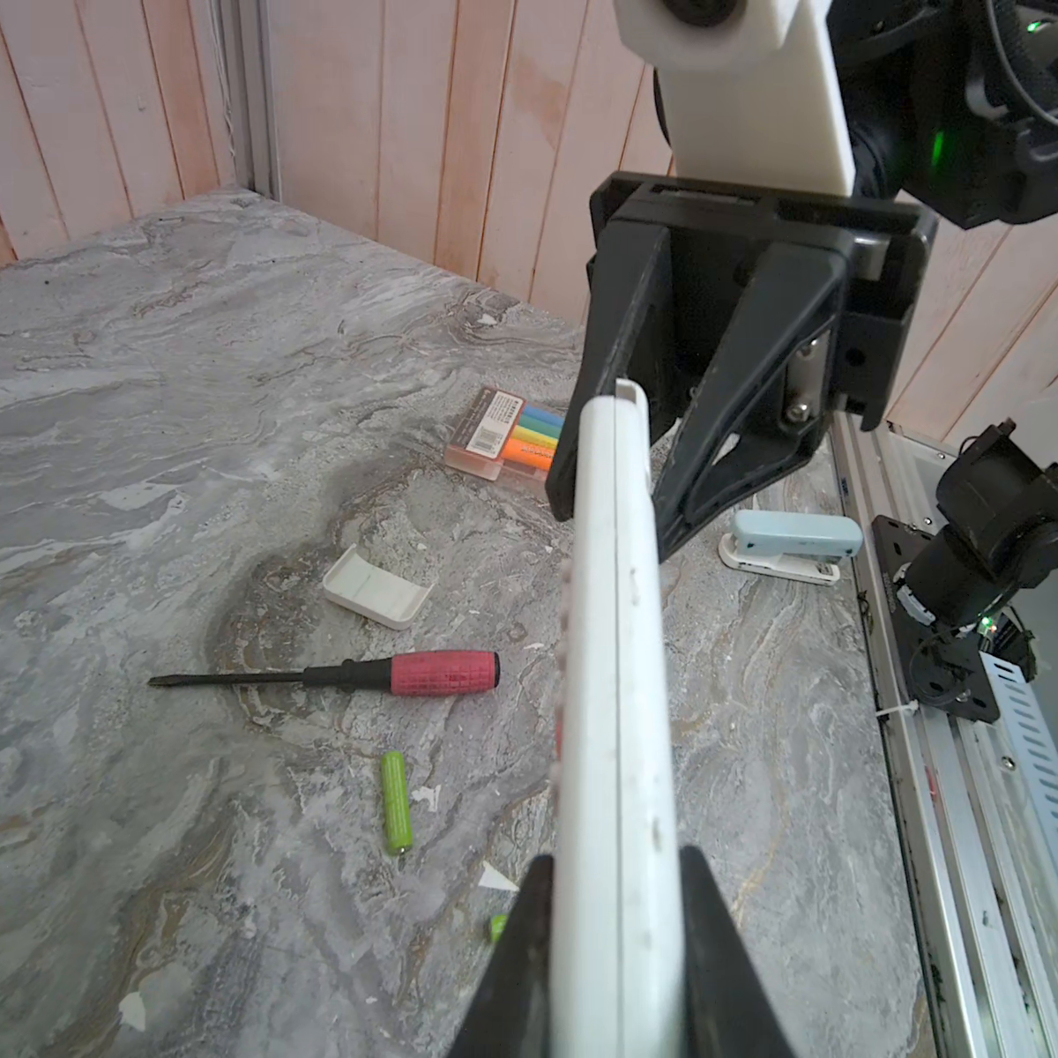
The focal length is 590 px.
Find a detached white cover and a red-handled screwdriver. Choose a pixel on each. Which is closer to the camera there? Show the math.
Detached white cover: at (377, 585), depth ≈ 35.2 cm
Red-handled screwdriver: at (353, 676), depth ≈ 30.4 cm
Depths: 30.4 < 35.2
Closer to the camera: red-handled screwdriver
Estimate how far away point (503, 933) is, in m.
0.076
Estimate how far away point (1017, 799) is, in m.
0.395
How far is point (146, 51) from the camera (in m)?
0.532
